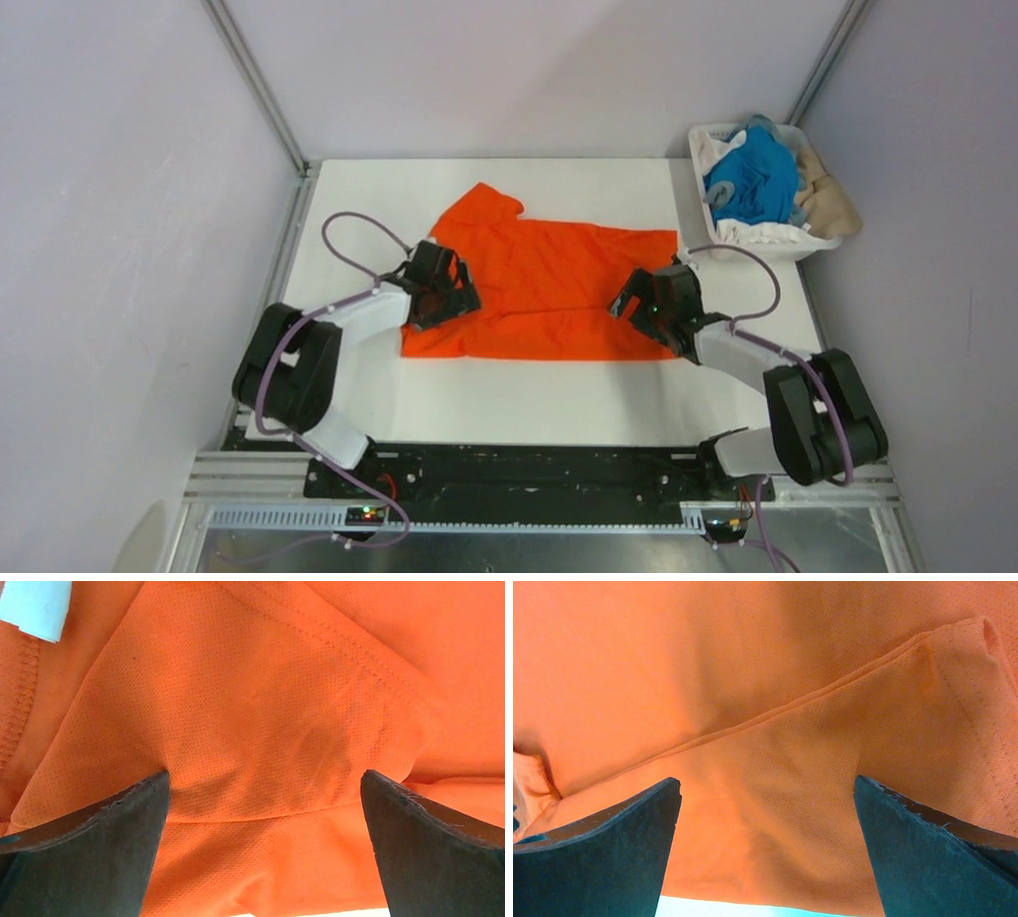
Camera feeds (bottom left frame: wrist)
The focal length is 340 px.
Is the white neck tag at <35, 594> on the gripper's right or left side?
left
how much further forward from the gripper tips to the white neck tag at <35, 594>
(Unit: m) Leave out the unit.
0.027
